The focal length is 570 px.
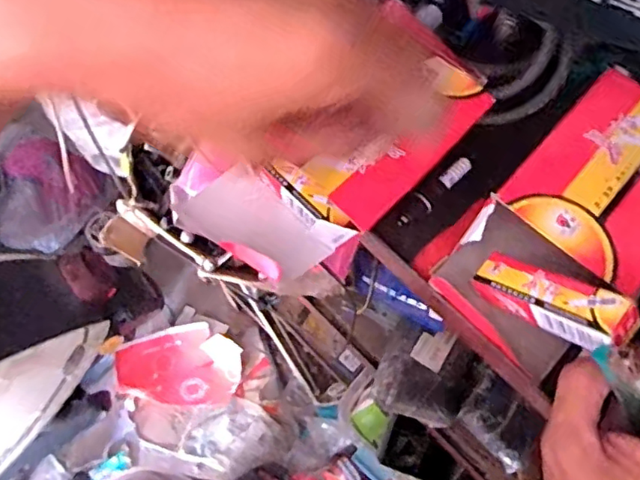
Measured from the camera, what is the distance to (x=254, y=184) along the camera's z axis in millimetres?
352

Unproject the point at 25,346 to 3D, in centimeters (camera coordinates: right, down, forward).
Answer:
(-51.6, 18.6, 101.1)

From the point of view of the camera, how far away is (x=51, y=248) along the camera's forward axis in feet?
5.246

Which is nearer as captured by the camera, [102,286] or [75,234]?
[102,286]

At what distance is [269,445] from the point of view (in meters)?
1.462

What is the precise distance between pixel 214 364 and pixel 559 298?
4.349ft

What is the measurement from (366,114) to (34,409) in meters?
0.972

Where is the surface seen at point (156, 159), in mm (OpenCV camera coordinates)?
(-186, -91, 656)

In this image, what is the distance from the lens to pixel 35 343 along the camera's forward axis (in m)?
1.027

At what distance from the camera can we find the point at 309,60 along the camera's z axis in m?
0.186

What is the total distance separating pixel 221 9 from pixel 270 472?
1429 mm

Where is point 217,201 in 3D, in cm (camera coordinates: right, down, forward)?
(-6.3, -2.4, 35.6)

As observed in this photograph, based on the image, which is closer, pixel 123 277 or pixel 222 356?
pixel 123 277

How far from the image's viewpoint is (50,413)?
3.581ft

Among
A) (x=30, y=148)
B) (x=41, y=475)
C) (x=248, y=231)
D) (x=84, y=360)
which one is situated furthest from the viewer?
(x=30, y=148)

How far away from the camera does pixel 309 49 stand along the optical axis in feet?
0.606

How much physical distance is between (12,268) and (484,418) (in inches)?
36.71

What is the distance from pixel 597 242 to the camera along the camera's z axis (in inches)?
12.18

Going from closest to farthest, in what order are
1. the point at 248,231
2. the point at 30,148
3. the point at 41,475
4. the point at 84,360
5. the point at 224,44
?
1. the point at 224,44
2. the point at 248,231
3. the point at 84,360
4. the point at 41,475
5. the point at 30,148

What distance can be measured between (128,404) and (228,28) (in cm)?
146.9

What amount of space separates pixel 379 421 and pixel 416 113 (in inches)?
24.09

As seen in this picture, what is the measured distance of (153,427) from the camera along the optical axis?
1486 millimetres

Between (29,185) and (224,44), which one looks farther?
(29,185)
